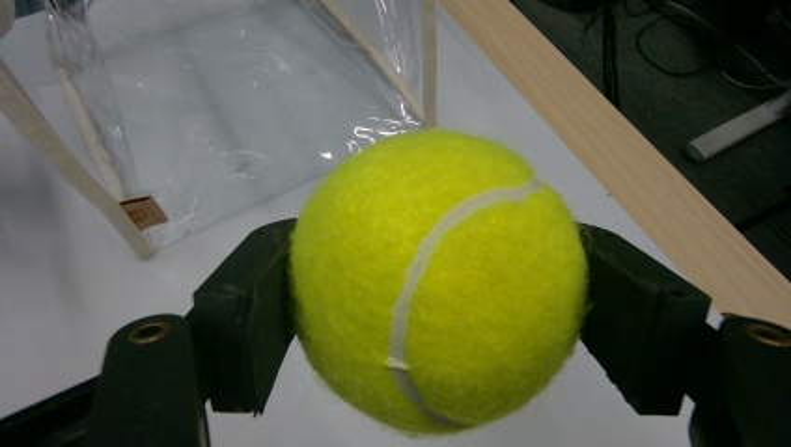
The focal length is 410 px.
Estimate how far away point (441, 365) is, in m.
0.07
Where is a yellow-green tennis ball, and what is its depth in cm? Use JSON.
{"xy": [441, 267], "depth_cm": 6.9}
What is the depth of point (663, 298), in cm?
6.8
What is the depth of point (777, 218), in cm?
111.2
